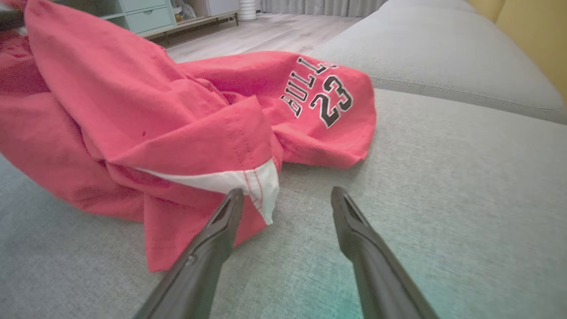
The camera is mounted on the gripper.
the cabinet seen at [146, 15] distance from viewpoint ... 1.750 m
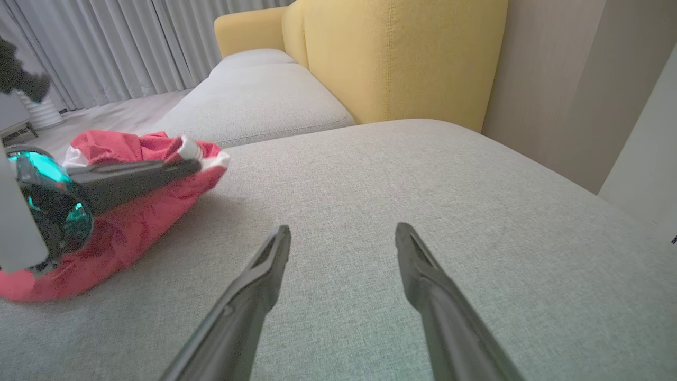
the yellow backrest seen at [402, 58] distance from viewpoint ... 0.554 m
